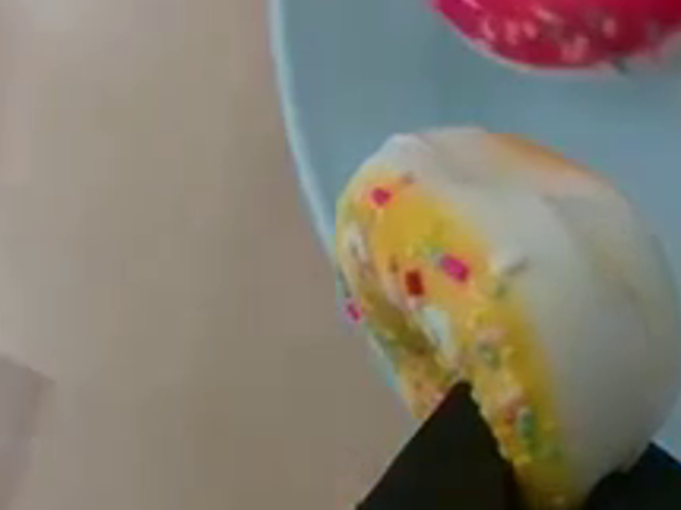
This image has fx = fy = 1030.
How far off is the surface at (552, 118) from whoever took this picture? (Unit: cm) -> 14.7
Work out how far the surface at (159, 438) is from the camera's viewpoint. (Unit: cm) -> 19.1
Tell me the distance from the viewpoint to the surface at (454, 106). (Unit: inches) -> 5.9
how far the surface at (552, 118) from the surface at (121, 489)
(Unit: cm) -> 10.7
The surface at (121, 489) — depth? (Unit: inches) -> 7.7
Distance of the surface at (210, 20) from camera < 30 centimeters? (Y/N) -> Y.
